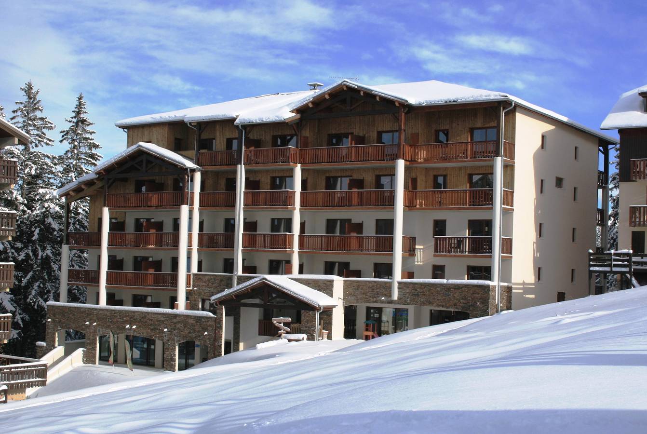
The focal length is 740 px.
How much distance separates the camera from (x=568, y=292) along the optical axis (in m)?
38.2

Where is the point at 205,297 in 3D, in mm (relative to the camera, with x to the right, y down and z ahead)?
(-6192, 4216, 38625)

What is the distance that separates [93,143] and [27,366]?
25.7 meters

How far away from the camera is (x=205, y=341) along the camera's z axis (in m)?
34.2

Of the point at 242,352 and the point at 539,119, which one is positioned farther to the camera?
the point at 539,119

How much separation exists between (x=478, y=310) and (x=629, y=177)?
10.5m

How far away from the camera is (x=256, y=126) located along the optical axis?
1560 inches

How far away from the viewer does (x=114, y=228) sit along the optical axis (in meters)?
43.1

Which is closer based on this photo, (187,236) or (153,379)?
(153,379)

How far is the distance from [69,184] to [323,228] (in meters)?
14.6

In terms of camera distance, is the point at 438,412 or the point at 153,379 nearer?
the point at 438,412

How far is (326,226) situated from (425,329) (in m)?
16.6

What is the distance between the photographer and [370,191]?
3562cm

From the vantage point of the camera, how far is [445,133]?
3547 cm

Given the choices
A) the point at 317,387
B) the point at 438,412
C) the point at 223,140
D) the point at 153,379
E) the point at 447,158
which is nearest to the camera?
the point at 438,412

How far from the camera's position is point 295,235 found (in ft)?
122

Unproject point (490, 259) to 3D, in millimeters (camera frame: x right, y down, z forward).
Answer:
(7659, 1940, 33812)

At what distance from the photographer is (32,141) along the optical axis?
158 ft

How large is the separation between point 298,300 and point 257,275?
526cm

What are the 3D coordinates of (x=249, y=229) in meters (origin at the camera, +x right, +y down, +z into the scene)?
(-4.02, 0.69, 39.66)

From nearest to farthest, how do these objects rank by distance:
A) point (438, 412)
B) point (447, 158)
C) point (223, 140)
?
point (438, 412), point (447, 158), point (223, 140)

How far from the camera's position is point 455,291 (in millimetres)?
32375

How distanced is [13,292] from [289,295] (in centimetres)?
2301
